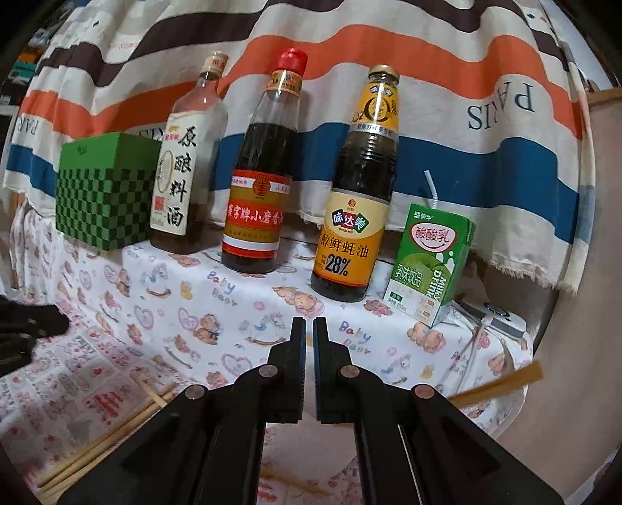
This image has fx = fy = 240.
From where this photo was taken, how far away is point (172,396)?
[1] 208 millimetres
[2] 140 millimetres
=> 1
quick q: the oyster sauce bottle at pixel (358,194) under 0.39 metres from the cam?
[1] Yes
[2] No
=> 1
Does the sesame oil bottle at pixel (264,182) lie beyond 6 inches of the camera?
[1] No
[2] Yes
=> 2
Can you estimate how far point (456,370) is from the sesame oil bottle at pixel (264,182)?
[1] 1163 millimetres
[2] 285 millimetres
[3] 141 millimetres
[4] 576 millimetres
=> 2
